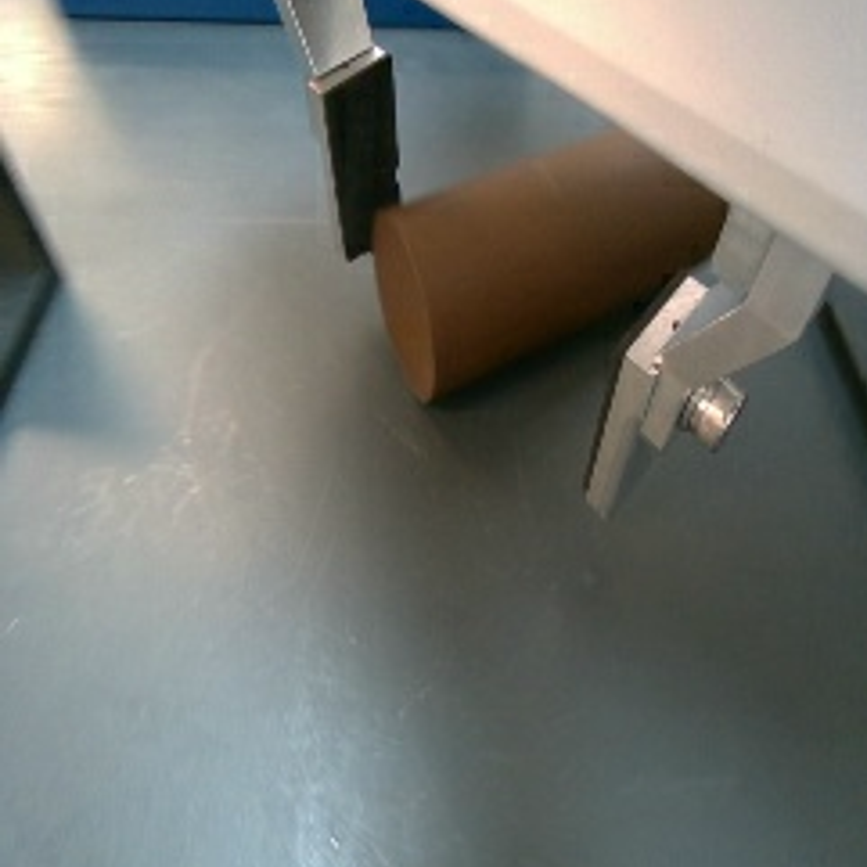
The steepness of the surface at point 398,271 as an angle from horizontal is 88°.
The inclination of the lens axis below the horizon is 52°.
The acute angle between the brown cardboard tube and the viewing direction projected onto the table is 71°.
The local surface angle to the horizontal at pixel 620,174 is 17°.
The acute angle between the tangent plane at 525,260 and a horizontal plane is 44°.
